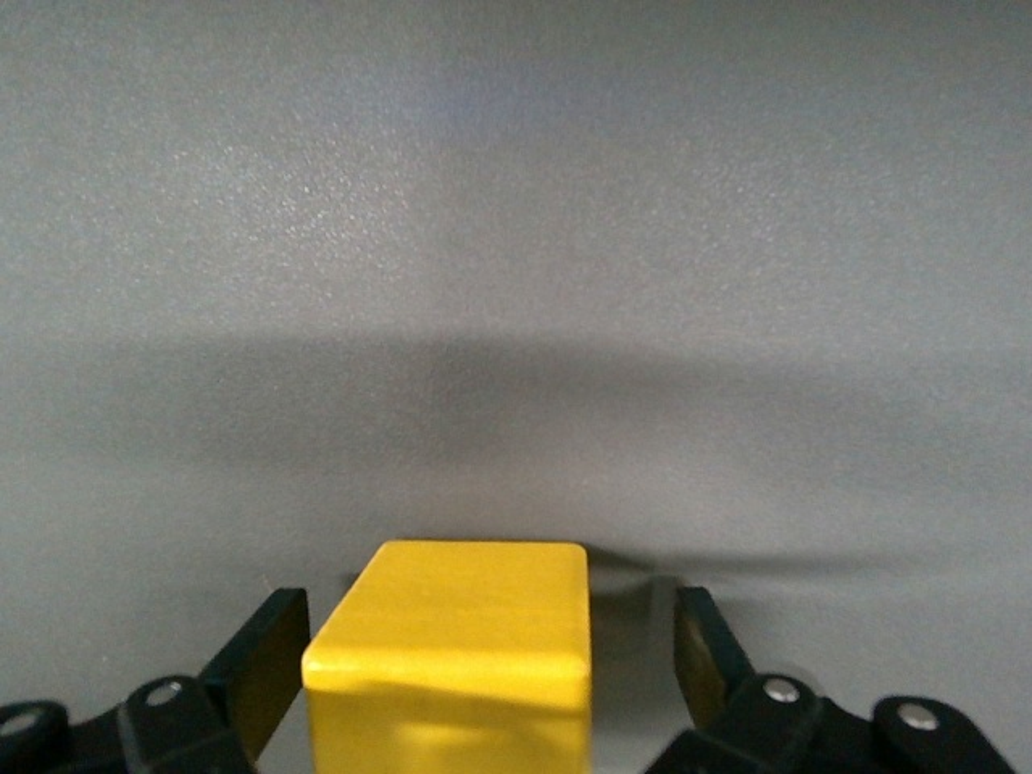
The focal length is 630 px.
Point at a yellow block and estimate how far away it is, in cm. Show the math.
Position in the image: (449, 665)
Edge pixels: (305, 657), (589, 657)
Apparent size = 589 - 305 = 284 px
Real size ≈ 4.9 cm
Distance = focal length × real size / apparent size = 630 × 4.9 / 284 = 10.9 cm
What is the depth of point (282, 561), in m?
0.157
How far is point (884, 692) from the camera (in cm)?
15.2
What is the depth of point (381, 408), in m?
0.150
